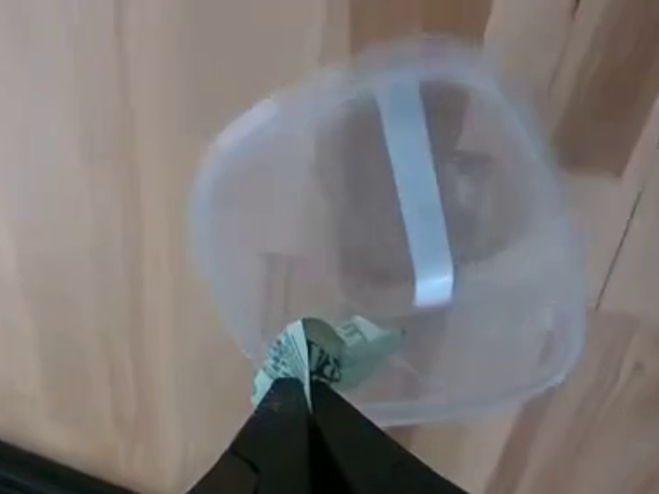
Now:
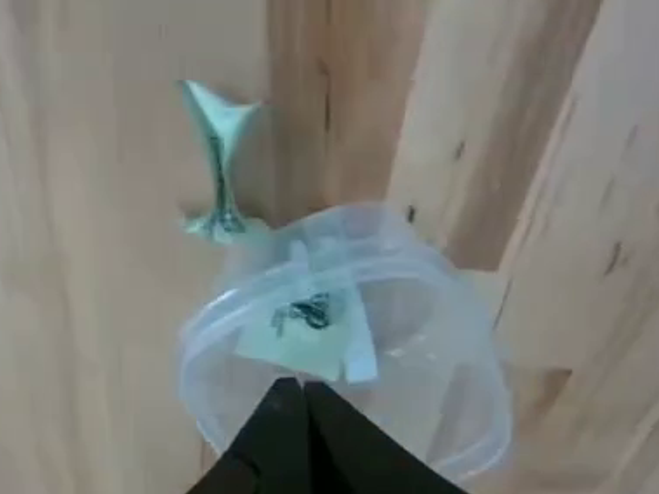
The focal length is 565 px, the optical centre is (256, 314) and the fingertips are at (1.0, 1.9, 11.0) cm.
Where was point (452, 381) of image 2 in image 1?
[545, 319]
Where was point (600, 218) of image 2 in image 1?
out of view
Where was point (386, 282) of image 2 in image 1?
[475, 166]
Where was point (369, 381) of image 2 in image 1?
[441, 304]
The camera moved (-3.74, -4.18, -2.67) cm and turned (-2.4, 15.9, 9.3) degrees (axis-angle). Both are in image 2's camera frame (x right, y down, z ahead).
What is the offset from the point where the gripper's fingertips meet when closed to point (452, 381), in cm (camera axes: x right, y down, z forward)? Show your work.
Match in image 1: (545, 319)
Lens distortion: small
With the camera's turn undone = (545, 319) rotated by (2.4, -15.9, -9.3) degrees = (364, 265)
Parallax in y = 265 - 381 = -116 px
Pixels from centre = 265 - 314 = -49 px
Depth = (focal length × move down - pixels from centre × move ahead) / parallax = (565 × (-4.18) - (-49) × (-2.67)) / (-116) = (-2361.7 - 130.83) / (-116) = -2492.53 / (-116) = 21.5 cm
Right of the camera = (x - centre x) × depth / focal length = (452 - 256) × 21.5 / 565 = 7.5 cm
Down from the camera = (y - centre y) × depth / focal length = (381 - 314) × 21.5 / 565 = 2.5 cm
Offset = (right, down, depth) - fingertips = (7.5, 2.5, 21.5) - (1.0, 1.9, 11.0) = (6.5, 0.6, 10.5) cm
Between the fingers? no
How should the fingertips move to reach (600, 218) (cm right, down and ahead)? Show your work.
Match in image 1: out of view, so can't triangulate
Estimated depth ≈ 18.3 cm
Right of the camera ≈ 11.3 cm
Down from the camera ≈ -3.2 cm
Offset = (right, down, depth) - fingertips = (11.3, -3.2, 18.3) - (1.0, 1.9, 11.0) = (10.3, -5.1, 7.3) cm
Between the fingers? no
